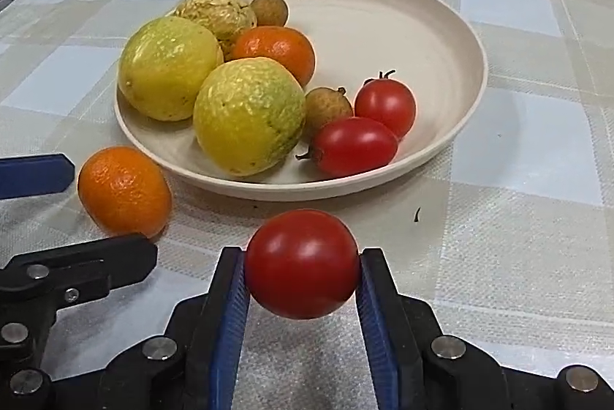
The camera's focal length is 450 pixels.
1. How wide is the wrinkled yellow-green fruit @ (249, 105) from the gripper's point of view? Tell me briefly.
About 4.9cm.
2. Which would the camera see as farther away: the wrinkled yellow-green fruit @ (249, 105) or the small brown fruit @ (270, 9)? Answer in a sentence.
I think the small brown fruit.
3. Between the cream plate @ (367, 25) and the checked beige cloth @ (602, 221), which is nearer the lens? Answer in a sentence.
The nearer one is the checked beige cloth.
